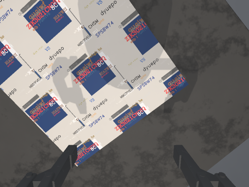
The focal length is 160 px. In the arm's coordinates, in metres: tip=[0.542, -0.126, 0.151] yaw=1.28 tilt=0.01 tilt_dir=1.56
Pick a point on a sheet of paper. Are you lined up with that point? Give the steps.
Sheet of paper: at (82, 69)
Going straight down, the gripper lands at: (124, 125)
Offset right in the image ~ -0.056 m
Offset up in the image ~ 0.082 m
Image right, in the arm's axes = (cos(yaw), sin(yaw)) = (cos(1.28), sin(1.28)) = (0.287, 0.958)
Image up, in the arm's axes = (-sin(yaw), cos(yaw)) = (-0.958, 0.287)
Move = offset right * image right + offset up * image up = -0.056 * (0.287, 0.958) + 0.082 * (-0.958, 0.287) = (-0.095, -0.030) m
New position = tip + move = (0.542, -0.126) + (-0.095, -0.030) = (0.447, -0.156) m
Distance to move = sqrt((-0.095)**2 + (-0.030)**2) = 0.100 m
Lined up (within 0.02 m)? 0.100 >= 0.02, so no
